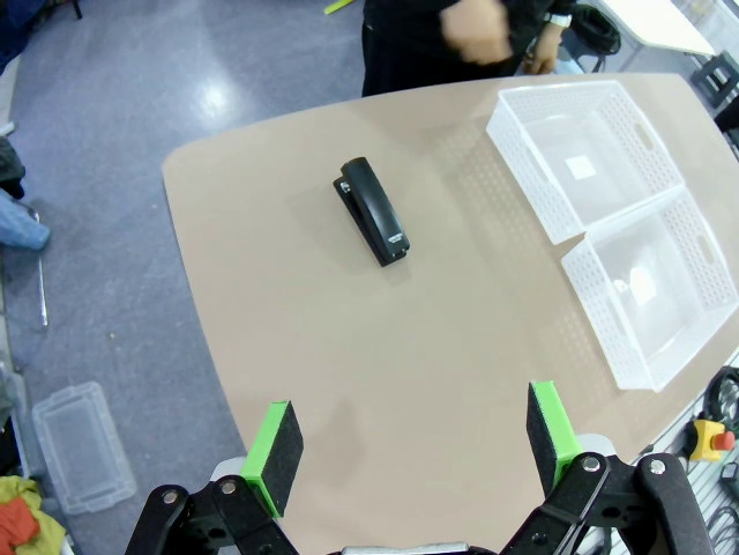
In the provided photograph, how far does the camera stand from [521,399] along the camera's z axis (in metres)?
0.452

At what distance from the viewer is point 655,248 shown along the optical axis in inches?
22.15

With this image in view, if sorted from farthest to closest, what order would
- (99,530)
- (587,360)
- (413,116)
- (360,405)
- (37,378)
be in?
(37,378)
(99,530)
(413,116)
(587,360)
(360,405)

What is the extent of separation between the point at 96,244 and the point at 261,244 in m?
1.247

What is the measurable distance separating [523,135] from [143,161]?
1.486 m

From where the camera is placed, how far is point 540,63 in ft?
2.530

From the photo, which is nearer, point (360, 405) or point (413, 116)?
point (360, 405)

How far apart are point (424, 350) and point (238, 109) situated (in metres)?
1.504

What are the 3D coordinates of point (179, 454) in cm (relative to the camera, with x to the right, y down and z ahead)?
(-60.8, 54.0, 115.8)

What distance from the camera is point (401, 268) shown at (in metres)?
0.473

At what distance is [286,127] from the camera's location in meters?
0.503

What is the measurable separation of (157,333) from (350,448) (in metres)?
1.102

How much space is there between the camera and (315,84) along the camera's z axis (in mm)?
1665

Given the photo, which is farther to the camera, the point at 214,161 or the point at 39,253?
the point at 39,253

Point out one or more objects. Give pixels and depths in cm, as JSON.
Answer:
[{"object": "stapler", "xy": [374, 212], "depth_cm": 43.5}]

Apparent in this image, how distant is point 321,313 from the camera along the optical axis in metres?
0.441

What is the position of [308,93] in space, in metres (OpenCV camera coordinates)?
(-0.266, -0.814, 1.647)

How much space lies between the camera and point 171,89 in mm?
1556
